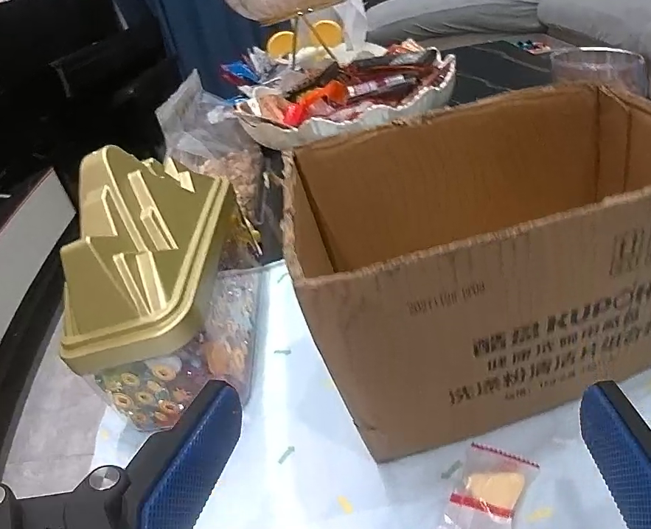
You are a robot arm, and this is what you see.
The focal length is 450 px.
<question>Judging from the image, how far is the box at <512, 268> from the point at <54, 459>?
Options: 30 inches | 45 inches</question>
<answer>45 inches</answer>
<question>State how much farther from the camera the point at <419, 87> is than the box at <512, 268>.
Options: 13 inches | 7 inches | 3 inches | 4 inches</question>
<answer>13 inches</answer>
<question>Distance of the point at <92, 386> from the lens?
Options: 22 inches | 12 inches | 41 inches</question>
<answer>12 inches</answer>
